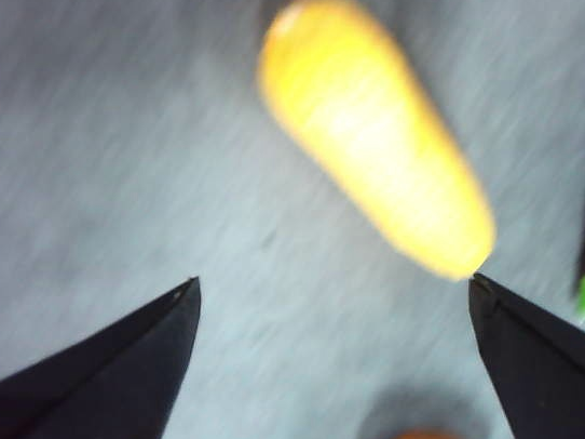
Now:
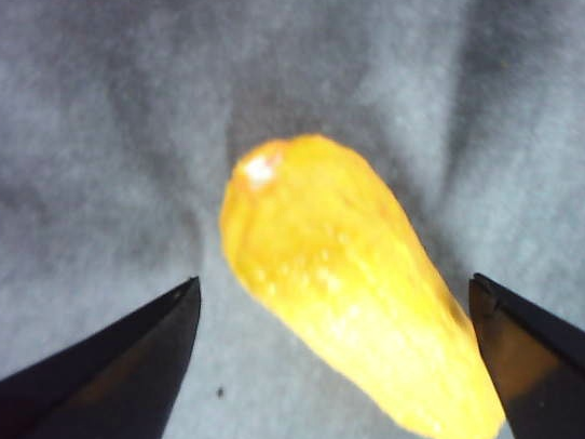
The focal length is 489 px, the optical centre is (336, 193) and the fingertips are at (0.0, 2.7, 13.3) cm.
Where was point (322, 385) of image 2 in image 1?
[347, 238]
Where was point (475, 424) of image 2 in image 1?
[467, 239]
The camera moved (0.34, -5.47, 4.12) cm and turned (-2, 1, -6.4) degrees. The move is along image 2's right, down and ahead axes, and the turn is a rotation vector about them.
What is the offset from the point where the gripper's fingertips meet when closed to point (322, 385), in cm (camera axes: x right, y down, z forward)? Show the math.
In image 1: (347, 238)
Lens distortion: small
Without the rotation = (347, 238) rotated by (2, -1, 6.4) degrees = (334, 221)
Disparity in y = 221 - 385 = -164 px
Pixels from centre = 221 - 193 = 28 px
Depth = (focal length * move down - pixels from centre * move ahead) / disparity = (489 * (-5.47) - 28 * 4.12) / (-164) = (-2674.83 - 115.36) / (-164) = -2790.19 / (-164) = 17.0 cm
Right of the camera = (x - centre x) * depth / focal length = (322 - 336) * 17.0 / 489 = -0.5 cm
Down from the camera = (y - centre y) * depth / focal length = (385 - 193) * 17.0 / 489 = 6.7 cm
Offset = (right, down, depth) - fingertips = (-0.5, 6.7, 17.0) - (0.0, 2.7, 13.3) = (-0.5, 4.0, 3.7) cm
Would the fingertips close on that exact spot? no
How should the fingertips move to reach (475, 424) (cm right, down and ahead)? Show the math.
In image 1: (467, 239)
Lens distortion: small
Without the rotation = (467, 239) rotated by (2, -1, 6.4) degrees = (453, 235)
Disparity in y = 235 - 424 = -189 px
Pixels from centre = 235 - 193 = 42 px
Depth = (focal length * move down - pixels from centre * move ahead) / disparity = (489 * (-5.47) - 42 * 4.12) / (-189) = (-2674.83 - 173.04) / (-189) = -2847.87 / (-189) = 15.1 cm
Right of the camera = (x - centre x) * depth / focal length = (475 - 336) * 15.1 / 489 = 4.3 cm
Down from the camera = (y - centre y) * depth / focal length = (424 - 193) * 15.1 / 489 = 7.1 cm
Offset = (right, down, depth) - fingertips = (4.3, 7.1, 15.1) - (0.0, 2.7, 13.3) = (4.3, 4.4, 1.8) cm
Would the fingertips close on that exact spot? no
